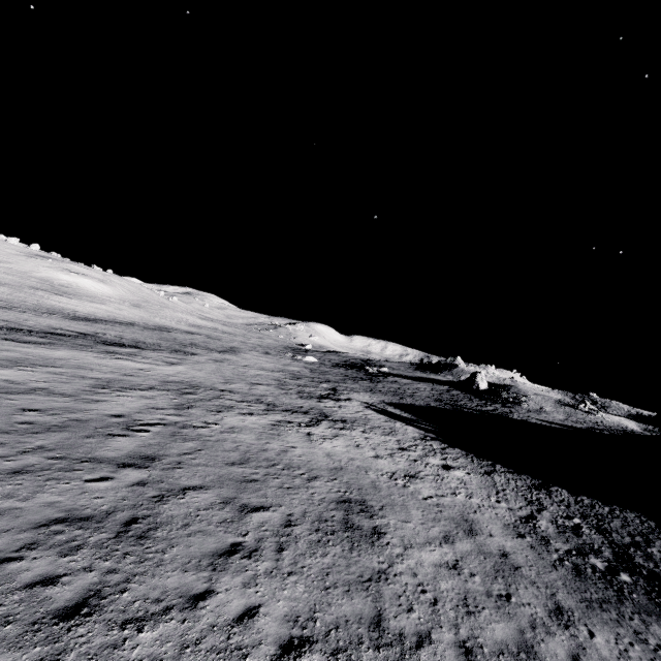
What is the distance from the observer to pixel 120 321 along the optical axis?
54.3m

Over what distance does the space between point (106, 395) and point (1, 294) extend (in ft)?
142

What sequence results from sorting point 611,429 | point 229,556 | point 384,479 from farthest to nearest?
point 611,429
point 384,479
point 229,556

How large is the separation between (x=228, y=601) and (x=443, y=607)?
5700 millimetres

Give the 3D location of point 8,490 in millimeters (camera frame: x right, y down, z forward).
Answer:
(-8647, 4289, 8883)

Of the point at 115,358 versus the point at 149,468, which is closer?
the point at 149,468

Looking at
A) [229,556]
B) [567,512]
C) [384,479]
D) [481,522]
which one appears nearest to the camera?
[229,556]

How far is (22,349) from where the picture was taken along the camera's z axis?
74.3 feet

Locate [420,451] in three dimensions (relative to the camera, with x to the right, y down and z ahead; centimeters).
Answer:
(644, 865, 2356)

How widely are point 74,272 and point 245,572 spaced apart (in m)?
89.7

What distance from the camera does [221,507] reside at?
35.0ft

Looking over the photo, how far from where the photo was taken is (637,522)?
703 inches

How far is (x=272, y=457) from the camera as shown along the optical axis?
1585 cm

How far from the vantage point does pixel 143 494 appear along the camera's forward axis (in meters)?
10.3

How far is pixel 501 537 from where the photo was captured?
1377 centimetres

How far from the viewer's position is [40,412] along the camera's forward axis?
13953 mm

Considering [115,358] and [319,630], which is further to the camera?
[115,358]

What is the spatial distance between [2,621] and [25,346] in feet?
80.3

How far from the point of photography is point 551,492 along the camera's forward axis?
20.5 meters

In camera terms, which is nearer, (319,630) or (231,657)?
(231,657)

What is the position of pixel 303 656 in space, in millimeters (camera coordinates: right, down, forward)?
(-539, 6412, 6504)

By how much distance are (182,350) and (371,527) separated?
3593cm

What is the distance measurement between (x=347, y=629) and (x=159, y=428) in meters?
12.0
